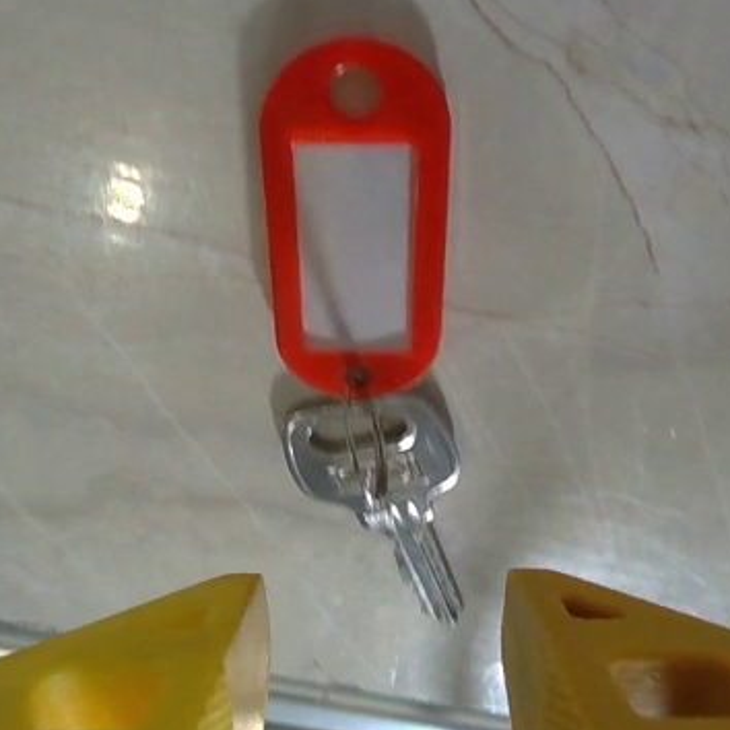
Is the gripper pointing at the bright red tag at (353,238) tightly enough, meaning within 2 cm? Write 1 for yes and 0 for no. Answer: 0
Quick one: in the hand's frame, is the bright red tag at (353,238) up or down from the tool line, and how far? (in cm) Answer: up by 3.5 cm
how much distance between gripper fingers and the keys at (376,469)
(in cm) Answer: ~3.3 cm
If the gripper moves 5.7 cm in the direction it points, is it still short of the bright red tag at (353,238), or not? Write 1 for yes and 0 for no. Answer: 0
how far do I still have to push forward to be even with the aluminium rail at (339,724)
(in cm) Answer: ~4.4 cm
